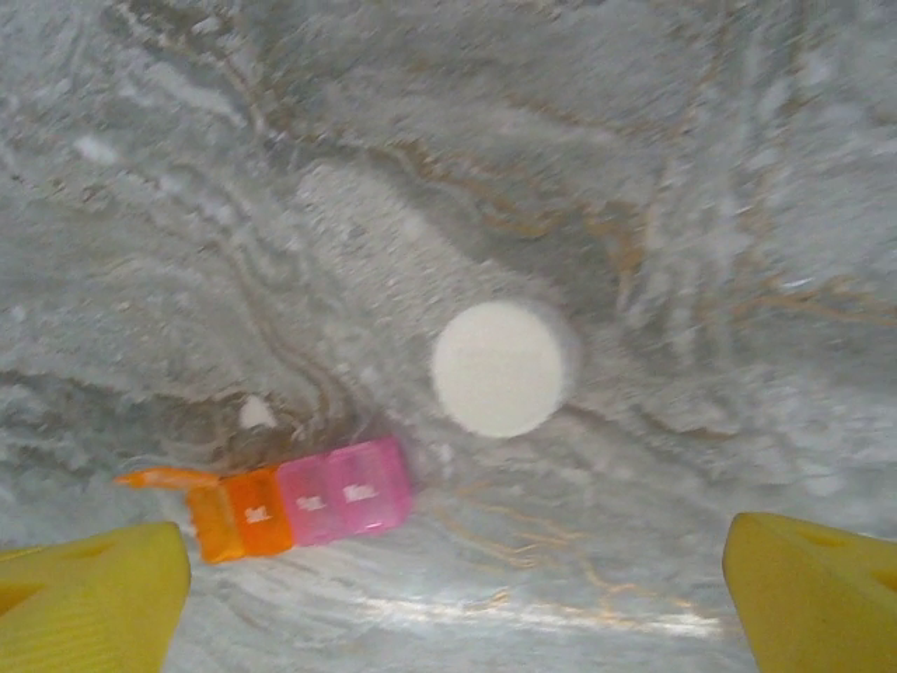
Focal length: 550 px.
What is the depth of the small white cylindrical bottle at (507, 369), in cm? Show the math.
Real span ≈ 4.0 cm
Edges: (455, 317), (551, 414)
Apparent span = sqrt((551 - 455)^2 + (414 - 317)^2) = 136 px
Depth = focal length * real span / apparent span = 550 * 4.0 / 136 = 16.2 cm
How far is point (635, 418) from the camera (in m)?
0.23
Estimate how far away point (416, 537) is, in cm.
26.3
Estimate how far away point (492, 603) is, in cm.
25.3
